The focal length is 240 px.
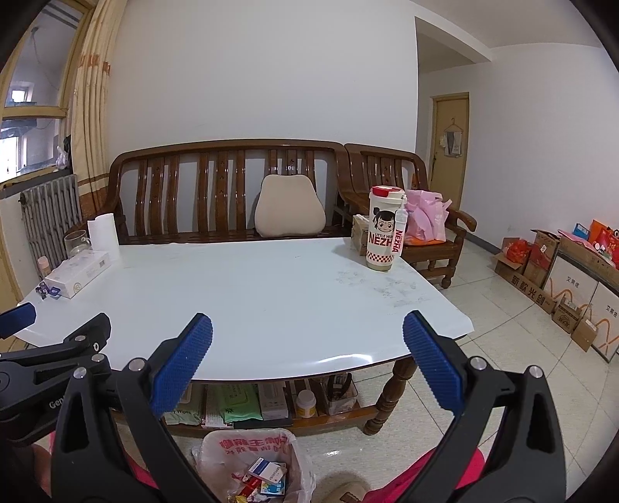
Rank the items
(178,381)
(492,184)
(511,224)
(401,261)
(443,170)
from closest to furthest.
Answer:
(178,381), (401,261), (511,224), (492,184), (443,170)

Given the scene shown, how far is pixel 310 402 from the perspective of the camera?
0.490 m

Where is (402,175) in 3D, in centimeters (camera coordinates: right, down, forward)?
(74.5, -58.1, 173.5)

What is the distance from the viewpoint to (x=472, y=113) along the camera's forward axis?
6.916 feet

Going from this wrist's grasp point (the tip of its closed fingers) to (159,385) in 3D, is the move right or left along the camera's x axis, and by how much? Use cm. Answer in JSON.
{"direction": "left", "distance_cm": 5.2}

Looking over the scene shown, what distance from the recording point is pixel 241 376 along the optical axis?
0.278m

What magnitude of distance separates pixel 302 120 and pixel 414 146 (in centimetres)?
96.6

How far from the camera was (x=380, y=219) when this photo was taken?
51.0 cm

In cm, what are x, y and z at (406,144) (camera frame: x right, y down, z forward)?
(79.8, -85.5, 170.5)

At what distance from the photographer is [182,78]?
113.8 centimetres

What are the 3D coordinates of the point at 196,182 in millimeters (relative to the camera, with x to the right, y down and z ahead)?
(-754, -439, 1426)

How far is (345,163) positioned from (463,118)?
90.36 inches

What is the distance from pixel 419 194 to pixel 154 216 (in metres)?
1.666

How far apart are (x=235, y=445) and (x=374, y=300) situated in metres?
0.501

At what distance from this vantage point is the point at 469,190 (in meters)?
2.456

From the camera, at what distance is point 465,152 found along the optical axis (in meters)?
2.432

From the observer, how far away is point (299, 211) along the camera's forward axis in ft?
4.554

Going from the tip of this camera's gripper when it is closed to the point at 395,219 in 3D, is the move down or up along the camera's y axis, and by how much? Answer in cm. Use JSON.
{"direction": "up", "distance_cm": 10.1}

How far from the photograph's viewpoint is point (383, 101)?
152.6 centimetres

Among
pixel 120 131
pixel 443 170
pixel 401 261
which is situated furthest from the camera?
pixel 443 170

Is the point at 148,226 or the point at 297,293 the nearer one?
the point at 297,293

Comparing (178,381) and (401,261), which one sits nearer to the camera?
(178,381)

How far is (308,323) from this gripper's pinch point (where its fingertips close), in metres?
0.272

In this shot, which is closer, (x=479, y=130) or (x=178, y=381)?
(x=178, y=381)

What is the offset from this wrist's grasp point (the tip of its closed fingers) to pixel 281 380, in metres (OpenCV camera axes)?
(-0.039, 0.144, 0.160)

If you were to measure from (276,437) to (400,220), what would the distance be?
58.6 centimetres

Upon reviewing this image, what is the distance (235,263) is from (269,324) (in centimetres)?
24.0
